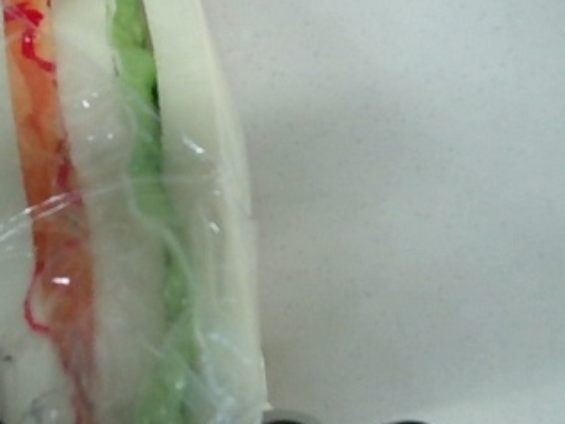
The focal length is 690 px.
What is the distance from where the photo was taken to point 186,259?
101 mm

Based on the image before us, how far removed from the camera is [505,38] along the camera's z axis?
17.4 centimetres

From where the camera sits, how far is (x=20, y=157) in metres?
0.10

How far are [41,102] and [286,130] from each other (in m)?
0.08

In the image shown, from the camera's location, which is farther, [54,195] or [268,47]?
[268,47]

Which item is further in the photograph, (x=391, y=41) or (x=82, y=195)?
(x=391, y=41)

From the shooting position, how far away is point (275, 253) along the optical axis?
0.19 meters

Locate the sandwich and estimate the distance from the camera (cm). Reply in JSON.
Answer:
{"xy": [107, 275], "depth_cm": 9.9}

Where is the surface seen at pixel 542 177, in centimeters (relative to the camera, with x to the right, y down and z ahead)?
(6.7, -0.9, 18.6)

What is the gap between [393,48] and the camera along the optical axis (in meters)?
0.17

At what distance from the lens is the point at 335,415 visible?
206mm

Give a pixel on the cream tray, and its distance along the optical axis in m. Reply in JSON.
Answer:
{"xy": [496, 77], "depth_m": 0.177}

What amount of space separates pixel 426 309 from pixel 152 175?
0.12 metres

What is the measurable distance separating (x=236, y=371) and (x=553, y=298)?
0.414 ft

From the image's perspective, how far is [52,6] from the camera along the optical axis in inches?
4.25

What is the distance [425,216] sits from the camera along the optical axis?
0.19m

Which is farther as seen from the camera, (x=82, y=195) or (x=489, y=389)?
(x=489, y=389)

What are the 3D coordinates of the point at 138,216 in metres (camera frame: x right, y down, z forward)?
(-0.021, 0.001, 0.101)

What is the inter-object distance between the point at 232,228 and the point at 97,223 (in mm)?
20
